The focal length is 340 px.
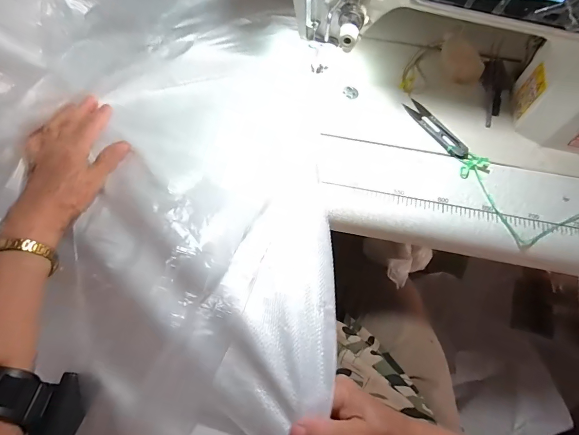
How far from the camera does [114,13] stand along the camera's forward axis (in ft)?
1.504

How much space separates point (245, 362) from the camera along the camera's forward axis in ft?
0.969

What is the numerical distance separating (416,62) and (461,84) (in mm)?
66

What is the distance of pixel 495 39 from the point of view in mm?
453

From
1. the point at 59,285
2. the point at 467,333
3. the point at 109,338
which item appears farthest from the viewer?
the point at 467,333

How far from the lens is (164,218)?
336 millimetres

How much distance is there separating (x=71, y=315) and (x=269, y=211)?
0.220 m

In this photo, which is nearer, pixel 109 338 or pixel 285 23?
pixel 109 338

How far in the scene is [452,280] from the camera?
0.814 meters

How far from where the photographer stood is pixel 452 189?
0.383 meters

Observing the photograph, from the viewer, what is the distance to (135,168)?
38.7 centimetres

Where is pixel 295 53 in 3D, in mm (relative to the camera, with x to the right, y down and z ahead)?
(8, -211, 448)

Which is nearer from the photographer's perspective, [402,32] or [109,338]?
[109,338]

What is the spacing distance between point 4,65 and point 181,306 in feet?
0.975

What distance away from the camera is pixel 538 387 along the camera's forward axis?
64.5 cm

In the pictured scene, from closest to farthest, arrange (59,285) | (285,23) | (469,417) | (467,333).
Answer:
(59,285) → (285,23) → (469,417) → (467,333)

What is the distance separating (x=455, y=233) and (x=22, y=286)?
42.6 centimetres

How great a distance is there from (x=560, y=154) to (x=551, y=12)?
18.4 centimetres

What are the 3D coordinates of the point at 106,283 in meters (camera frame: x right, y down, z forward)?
(-0.181, 0.065, 0.340)

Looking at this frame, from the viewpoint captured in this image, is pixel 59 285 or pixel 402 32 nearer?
pixel 59 285

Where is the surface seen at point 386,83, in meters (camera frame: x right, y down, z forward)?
(0.127, -0.175, 0.450)

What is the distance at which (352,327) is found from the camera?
1.796 ft

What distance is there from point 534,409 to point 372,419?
575 millimetres
